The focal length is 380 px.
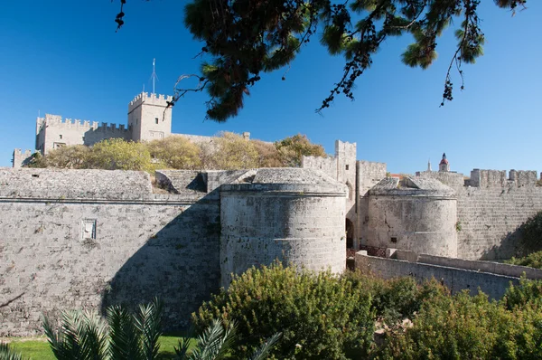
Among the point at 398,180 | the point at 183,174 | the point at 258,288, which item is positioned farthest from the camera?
the point at 398,180

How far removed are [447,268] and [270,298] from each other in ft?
24.0

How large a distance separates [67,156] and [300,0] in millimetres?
30590

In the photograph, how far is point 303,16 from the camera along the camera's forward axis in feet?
22.6

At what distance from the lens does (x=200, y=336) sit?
6.61 meters

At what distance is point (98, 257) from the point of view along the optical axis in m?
12.9

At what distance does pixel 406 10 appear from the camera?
7242 mm

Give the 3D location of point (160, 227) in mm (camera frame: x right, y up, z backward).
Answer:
(-3986, -1708, -13570)

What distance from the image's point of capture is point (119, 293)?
12961 millimetres

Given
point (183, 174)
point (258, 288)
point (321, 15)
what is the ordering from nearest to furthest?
point (321, 15) → point (258, 288) → point (183, 174)

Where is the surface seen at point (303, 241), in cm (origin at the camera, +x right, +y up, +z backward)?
(101, -191, -1183)

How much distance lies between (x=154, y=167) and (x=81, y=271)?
14.5 meters

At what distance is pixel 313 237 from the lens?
11922 mm

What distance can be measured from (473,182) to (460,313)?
15362mm

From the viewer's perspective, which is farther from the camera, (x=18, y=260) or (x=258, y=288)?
(x=18, y=260)

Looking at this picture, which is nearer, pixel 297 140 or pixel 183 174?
pixel 183 174

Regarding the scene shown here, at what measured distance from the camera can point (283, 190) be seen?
11.8m

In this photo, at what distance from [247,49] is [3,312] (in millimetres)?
11800

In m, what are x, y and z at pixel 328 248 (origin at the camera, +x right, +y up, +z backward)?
(1.86, -2.21, -12.23)

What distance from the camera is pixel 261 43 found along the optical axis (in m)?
6.42

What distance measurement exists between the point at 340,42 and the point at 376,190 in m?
12.3

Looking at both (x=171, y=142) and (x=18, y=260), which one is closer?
(x=18, y=260)

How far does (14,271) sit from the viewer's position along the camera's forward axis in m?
12.2
